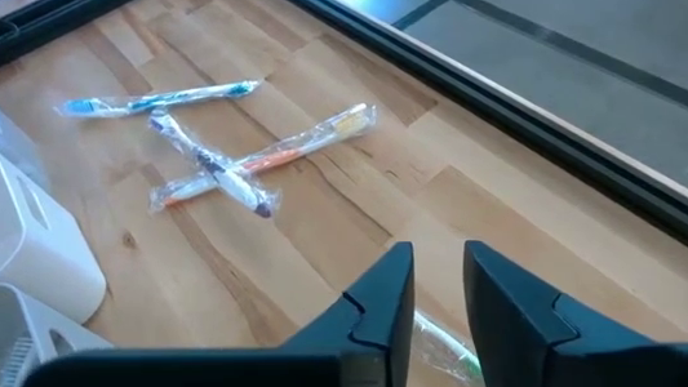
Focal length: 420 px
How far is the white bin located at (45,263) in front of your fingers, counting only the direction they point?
Something like 13 centimeters.
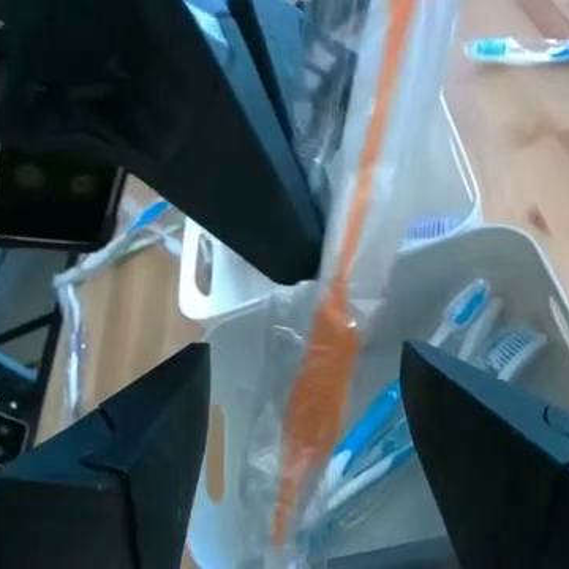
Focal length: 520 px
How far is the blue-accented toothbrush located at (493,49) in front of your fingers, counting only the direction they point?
Something like 38 centimeters.
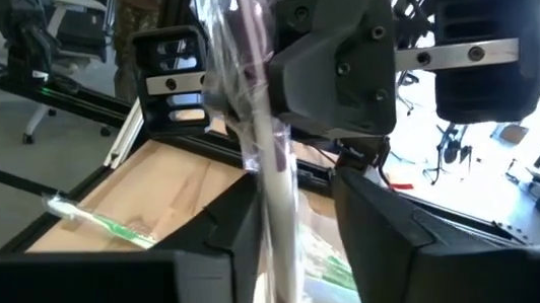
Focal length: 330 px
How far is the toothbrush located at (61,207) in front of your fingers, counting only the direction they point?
Something like 22 centimeters.
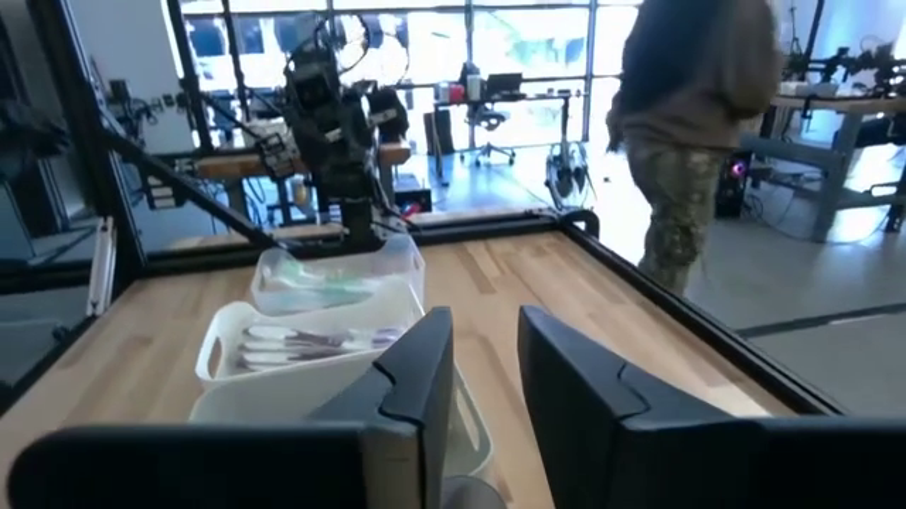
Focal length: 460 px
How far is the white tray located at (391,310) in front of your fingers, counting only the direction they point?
Something like 36 centimeters.
